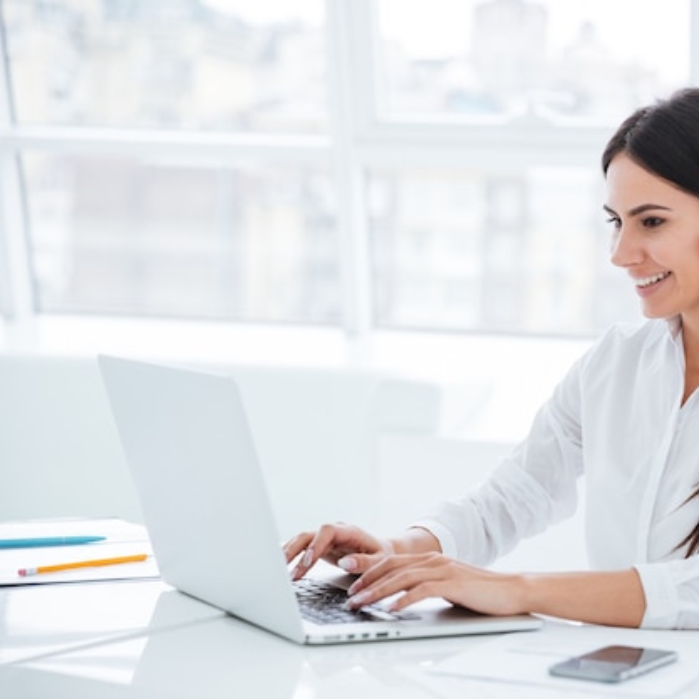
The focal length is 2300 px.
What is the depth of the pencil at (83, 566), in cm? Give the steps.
Opposite edges: (17, 573), (149, 556)
Real size across the line of sight ≈ 14.5 cm
Apparent size = √((149 − 17)² + (573 − 556)²) = 133 px
Depth = focal length × real size ÷ apparent size = 2300 × 14.5 ÷ 133 = 250.8 cm
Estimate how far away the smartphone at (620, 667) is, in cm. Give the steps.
Opposite edges: (555, 663), (670, 663)
Real size across the line of sight ≈ 10.5 cm
Apparent size = 670 − 555 = 115 px
Depth = focal length × real size ÷ apparent size = 2300 × 10.5 ÷ 115 = 210.0 cm
